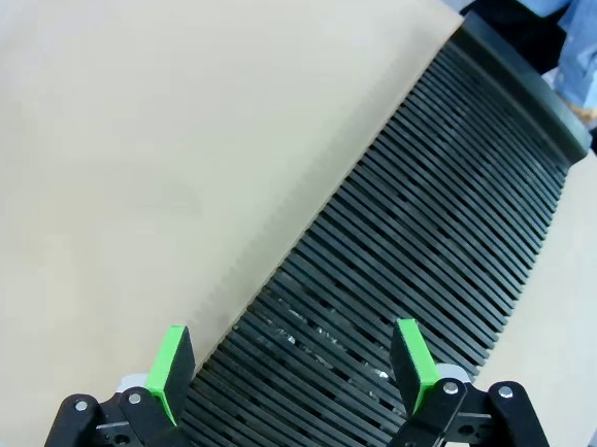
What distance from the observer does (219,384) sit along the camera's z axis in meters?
0.218

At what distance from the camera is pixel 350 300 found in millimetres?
243

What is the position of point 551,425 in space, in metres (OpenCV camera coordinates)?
(0.256, 0.202, 0.270)

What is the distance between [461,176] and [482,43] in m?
0.129

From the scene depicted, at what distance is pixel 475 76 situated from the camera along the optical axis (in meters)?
0.291

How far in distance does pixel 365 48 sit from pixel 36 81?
0.952 feet

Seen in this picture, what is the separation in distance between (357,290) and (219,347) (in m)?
0.098

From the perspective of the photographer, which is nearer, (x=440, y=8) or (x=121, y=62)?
(x=121, y=62)

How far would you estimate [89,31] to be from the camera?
10.22 inches

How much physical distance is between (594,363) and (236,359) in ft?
1.229

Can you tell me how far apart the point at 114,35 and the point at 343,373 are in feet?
1.062

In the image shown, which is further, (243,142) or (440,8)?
(440,8)

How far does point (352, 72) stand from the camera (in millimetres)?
294

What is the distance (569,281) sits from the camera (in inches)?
11.51

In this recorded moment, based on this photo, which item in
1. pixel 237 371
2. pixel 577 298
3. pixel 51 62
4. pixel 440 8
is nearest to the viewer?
pixel 237 371

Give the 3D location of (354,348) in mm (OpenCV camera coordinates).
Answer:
(38, 84, 237)

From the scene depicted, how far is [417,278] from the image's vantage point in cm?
25.3

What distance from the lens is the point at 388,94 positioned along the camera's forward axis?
0.297 metres

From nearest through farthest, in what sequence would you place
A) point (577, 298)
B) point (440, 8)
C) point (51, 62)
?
point (51, 62) → point (577, 298) → point (440, 8)

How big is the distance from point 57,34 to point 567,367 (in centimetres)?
58.0

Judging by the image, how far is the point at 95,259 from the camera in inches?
9.25

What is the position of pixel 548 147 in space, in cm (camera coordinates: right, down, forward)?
(23.9, -7.2, 29.5)
